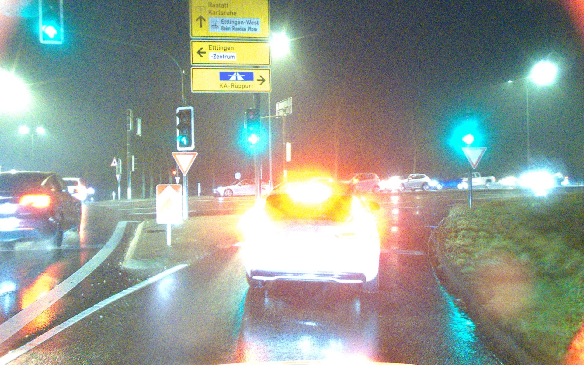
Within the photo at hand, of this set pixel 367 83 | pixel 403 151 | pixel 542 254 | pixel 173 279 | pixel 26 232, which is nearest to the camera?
pixel 173 279

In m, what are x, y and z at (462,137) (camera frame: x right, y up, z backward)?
(5.93, 1.42, -17.55)

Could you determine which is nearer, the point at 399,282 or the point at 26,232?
the point at 399,282

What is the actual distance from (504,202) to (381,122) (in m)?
47.2

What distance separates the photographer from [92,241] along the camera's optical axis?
11751 millimetres

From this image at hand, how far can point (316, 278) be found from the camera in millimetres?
5857

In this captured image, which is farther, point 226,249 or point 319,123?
point 319,123

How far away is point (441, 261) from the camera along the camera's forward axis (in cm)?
913

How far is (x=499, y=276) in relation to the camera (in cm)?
697

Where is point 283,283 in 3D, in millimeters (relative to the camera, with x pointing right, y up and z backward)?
(-154, -1190, -5894)

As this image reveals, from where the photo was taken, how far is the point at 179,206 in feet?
32.8

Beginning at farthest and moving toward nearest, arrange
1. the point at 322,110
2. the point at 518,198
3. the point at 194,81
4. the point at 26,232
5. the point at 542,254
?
the point at 322,110, the point at 518,198, the point at 194,81, the point at 26,232, the point at 542,254

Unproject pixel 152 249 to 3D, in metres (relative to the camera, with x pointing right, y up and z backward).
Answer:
(-2.84, -1.32, -9.66)

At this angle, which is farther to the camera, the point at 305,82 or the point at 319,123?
the point at 319,123

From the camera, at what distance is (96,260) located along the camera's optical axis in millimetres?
9146

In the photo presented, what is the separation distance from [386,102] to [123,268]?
6220cm

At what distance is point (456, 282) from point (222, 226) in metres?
7.73

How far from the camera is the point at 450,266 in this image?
26.8 ft

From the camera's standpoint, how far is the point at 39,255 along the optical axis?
9.56 meters

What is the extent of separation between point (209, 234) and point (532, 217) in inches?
460

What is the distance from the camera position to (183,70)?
16073 millimetres

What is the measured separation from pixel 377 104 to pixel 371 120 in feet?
7.41

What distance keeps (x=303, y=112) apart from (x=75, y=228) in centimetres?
5310
